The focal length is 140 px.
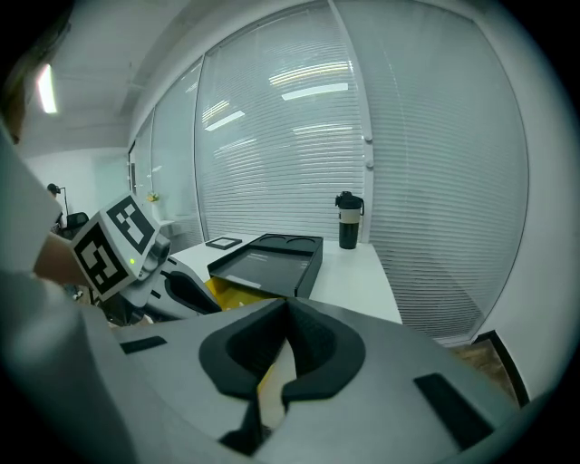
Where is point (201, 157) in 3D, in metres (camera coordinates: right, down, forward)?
(-0.616, -0.502, 0.785)

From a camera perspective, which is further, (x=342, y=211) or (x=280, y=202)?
(x=280, y=202)

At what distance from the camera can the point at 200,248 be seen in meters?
0.56

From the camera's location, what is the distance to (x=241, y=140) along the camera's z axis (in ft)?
2.12

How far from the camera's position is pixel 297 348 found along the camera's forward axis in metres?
0.09

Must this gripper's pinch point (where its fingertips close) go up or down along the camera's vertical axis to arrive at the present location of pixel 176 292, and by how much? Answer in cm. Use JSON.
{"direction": "down", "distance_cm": 3.6}

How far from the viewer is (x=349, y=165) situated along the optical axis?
1.637ft

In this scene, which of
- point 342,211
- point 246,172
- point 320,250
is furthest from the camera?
point 246,172

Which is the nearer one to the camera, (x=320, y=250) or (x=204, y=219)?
(x=320, y=250)

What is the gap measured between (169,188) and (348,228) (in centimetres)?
156.5

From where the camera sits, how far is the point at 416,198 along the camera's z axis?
1.400 feet

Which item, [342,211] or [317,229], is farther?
[317,229]

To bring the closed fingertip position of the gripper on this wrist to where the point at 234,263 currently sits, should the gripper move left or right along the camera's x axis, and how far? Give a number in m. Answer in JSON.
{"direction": "left", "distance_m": 0.126}

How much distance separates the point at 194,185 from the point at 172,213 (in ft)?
1.88

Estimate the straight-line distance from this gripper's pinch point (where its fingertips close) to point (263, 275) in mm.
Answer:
158

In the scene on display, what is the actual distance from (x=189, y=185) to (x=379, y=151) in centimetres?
122.1

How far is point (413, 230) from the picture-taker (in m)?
0.46

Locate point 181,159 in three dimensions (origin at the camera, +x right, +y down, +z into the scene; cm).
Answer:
(-89.8, -58.4, 87.9)

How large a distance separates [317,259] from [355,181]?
0.38 m

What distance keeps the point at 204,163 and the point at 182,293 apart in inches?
36.82

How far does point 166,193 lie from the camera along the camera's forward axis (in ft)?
3.60

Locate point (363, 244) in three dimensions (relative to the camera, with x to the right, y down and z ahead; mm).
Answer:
(303, 60, 526)

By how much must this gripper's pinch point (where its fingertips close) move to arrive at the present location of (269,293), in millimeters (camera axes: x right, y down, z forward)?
(-27, 49, 101)

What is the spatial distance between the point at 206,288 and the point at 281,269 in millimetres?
143

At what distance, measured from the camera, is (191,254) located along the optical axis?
19.69 inches

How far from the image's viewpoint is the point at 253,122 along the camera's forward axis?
0.59 meters

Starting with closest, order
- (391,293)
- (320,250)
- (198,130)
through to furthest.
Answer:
(391,293) → (320,250) → (198,130)
